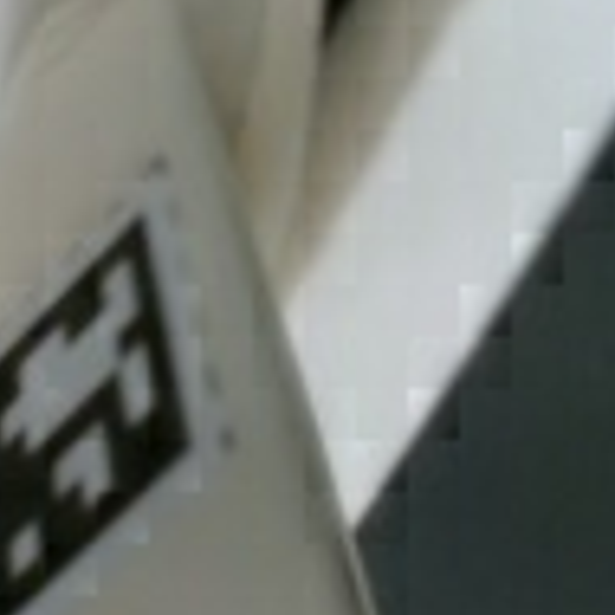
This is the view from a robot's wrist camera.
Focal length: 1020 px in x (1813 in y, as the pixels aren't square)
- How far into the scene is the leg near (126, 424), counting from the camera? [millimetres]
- Approximately 92 mm.
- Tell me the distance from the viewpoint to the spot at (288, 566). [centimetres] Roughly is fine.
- Approximately 8 cm.
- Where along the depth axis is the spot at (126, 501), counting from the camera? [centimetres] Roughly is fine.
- Approximately 9 cm.
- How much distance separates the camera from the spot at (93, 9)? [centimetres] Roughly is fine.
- Approximately 14 cm.
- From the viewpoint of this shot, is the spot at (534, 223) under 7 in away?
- Yes.
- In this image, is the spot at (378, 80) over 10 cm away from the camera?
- Yes.
